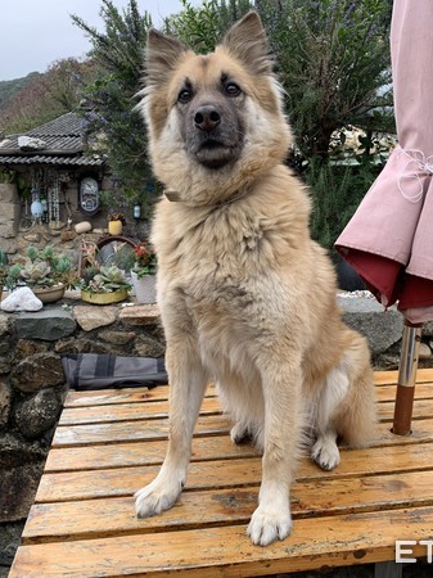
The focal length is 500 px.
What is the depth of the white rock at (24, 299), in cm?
310.7
